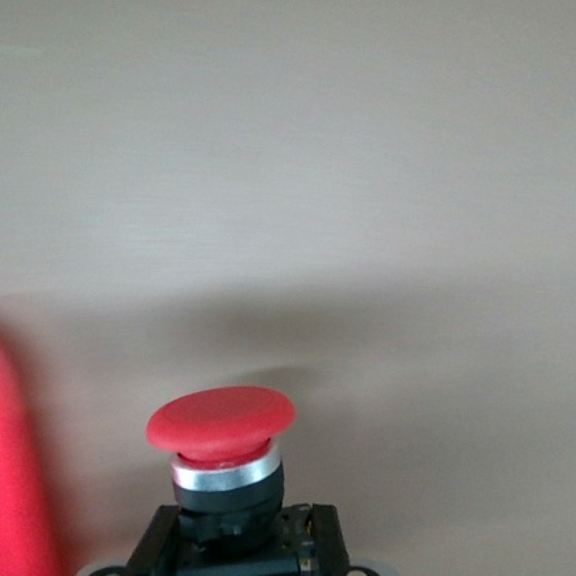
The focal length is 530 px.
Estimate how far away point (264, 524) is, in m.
0.132
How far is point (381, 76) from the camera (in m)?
0.207
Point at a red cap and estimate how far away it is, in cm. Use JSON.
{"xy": [214, 425], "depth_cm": 12.8}
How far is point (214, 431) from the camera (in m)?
0.127
